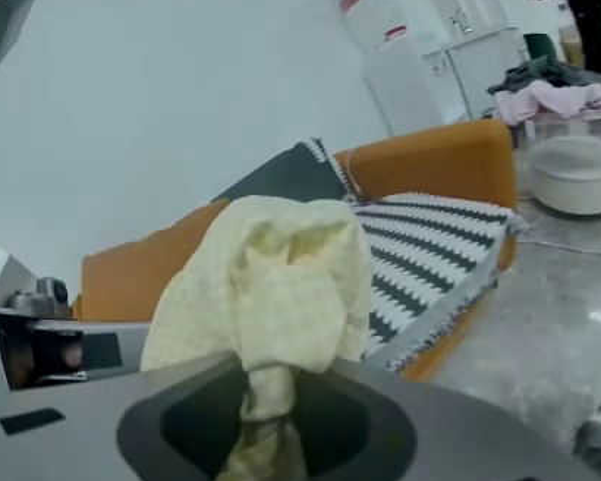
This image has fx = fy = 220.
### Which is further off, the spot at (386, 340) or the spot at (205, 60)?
the spot at (205, 60)

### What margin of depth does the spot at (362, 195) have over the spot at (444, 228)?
325 mm

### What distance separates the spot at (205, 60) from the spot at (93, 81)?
415 mm

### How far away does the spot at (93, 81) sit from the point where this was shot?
468 mm

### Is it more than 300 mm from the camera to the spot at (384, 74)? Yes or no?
yes

